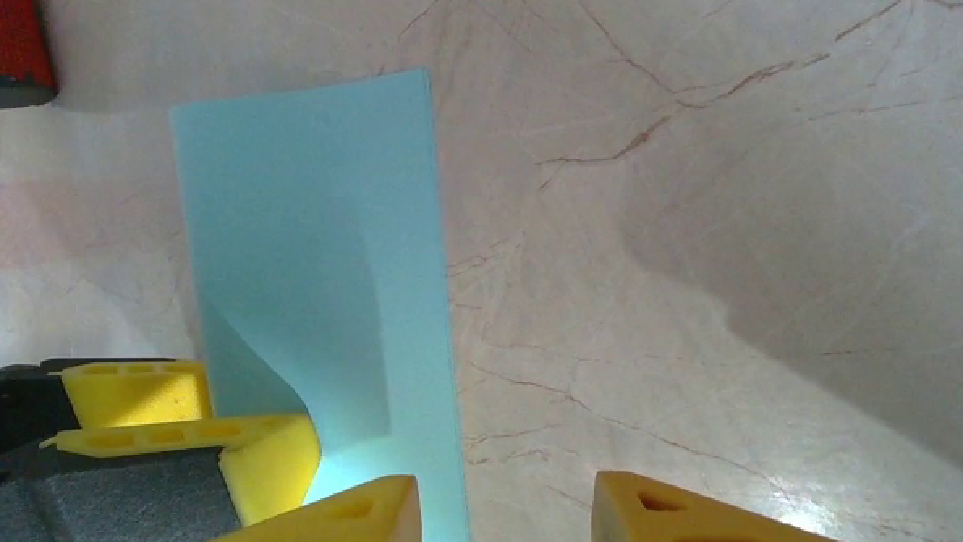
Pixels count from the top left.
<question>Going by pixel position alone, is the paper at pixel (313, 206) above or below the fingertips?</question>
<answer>In the photo, the paper at pixel (313, 206) is above the fingertips.</answer>
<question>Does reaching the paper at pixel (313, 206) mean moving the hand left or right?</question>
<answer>Left, no doubt.</answer>
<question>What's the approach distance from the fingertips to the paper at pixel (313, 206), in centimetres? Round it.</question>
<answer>Around 10 centimetres to go.</answer>
